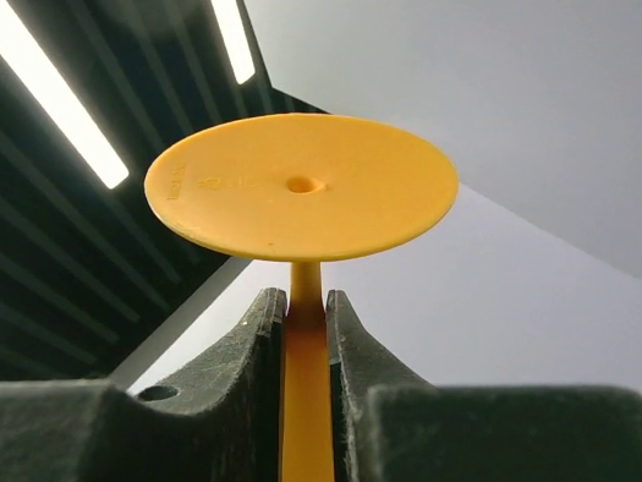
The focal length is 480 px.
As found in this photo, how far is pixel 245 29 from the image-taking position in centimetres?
204.9

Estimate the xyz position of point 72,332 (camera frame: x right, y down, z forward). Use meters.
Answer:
(-1.203, 0.442, 2.316)

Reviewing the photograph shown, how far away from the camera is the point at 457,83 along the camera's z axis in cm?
70.3

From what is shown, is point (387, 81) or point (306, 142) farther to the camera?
point (387, 81)

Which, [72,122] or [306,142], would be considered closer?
[306,142]

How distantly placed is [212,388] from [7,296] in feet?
7.385

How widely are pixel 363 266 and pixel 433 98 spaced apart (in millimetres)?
303

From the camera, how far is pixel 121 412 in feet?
0.123

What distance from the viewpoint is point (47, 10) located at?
1457 mm

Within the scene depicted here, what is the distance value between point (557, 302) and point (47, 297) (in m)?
2.051

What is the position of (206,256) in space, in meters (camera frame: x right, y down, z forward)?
(-0.661, 0.088, 2.766)

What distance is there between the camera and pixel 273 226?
0.109 meters

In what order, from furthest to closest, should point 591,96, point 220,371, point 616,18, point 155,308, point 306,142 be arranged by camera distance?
point 155,308 → point 591,96 → point 616,18 → point 306,142 → point 220,371

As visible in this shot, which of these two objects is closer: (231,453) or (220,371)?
(231,453)

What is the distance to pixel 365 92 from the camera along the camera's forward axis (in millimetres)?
872

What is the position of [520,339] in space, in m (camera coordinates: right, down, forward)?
(0.315, 0.156, 0.751)

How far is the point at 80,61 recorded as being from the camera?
1621 mm

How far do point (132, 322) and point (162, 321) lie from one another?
0.692 ft

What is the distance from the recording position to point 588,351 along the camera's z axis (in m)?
0.729

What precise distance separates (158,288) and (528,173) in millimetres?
2251

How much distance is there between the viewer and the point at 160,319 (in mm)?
2795

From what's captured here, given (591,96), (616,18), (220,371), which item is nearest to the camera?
(220,371)

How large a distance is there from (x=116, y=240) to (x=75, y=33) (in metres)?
0.944
